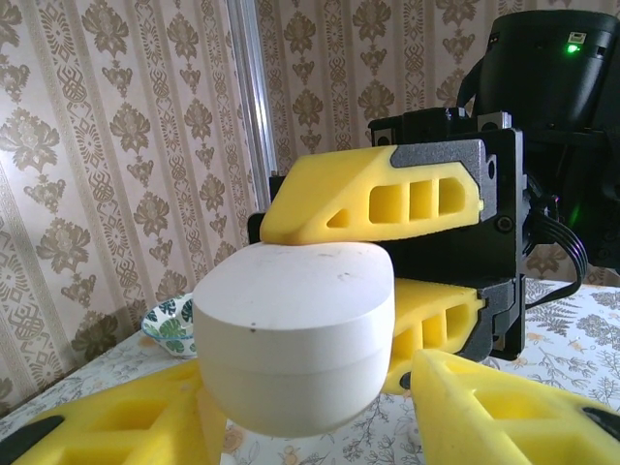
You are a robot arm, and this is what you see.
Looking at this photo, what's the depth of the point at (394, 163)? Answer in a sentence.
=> The point at (394, 163) sits 9.9 centimetres from the camera.
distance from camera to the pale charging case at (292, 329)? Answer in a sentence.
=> By my estimate, the pale charging case at (292, 329) is 5.9 centimetres from the camera.
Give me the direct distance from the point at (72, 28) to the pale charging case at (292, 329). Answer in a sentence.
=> The direct distance between the point at (72, 28) and the pale charging case at (292, 329) works out to 59.3 centimetres.
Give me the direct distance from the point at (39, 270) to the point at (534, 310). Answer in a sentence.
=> The Euclidean distance from the point at (39, 270) to the point at (534, 310) measures 64.6 centimetres.
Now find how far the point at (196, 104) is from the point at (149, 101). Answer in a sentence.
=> As the crow flies, the point at (149, 101) to the point at (196, 104) is 9.7 centimetres.
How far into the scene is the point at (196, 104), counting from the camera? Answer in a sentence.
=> The estimated depth of the point at (196, 104) from the camera is 66.9 centimetres.
